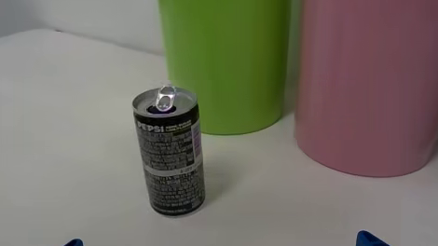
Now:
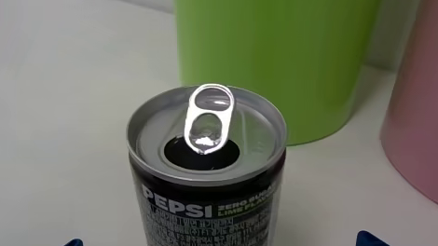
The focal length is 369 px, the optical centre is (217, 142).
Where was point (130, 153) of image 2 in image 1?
[134, 110]
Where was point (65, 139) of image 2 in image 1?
[100, 133]
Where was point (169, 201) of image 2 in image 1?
[147, 125]
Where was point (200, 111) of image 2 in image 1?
[162, 95]
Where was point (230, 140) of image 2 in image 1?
[173, 105]
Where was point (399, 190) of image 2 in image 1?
[295, 156]
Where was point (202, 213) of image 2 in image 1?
[160, 130]
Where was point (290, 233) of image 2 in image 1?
[225, 175]
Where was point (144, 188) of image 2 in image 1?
[138, 122]
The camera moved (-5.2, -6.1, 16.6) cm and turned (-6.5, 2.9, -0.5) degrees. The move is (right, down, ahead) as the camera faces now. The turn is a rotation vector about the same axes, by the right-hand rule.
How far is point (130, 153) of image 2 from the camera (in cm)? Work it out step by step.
Same point in image 1: (134, 110)
Lens distortion: small
With the camera's turn undone = (134, 110) rotated by (6.5, -2.9, 0.5) degrees = (113, 66)
Shift in y = 66 - 153 = -87 px
Pixels from centre = 66 - 142 = -76 px
Depth = (focal length * move down - pixels from centre * move ahead) / shift = (369 * (-6.1) - (-76) * 16.6) / (-87) = (-2250.9 - (-1261.6)) / (-87) = -989.3 / (-87) = 11.4 cm
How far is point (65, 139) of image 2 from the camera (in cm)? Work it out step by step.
Same point in image 1: (100, 133)
Lens distortion: small
With the camera's turn undone = (100, 133) rotated by (6.5, -2.9, 0.5) degrees = (78, 89)
Shift in y = 89 - 139 = -50 px
Pixels from centre = 89 - 142 = -53 px
Depth = (focal length * move down - pixels from centre * move ahead) / shift = (369 * (-6.1) - (-53) * 16.6) / (-50) = (-2250.9 - (-879.8)) / (-50) = -1371.1 / (-50) = 27.4 cm
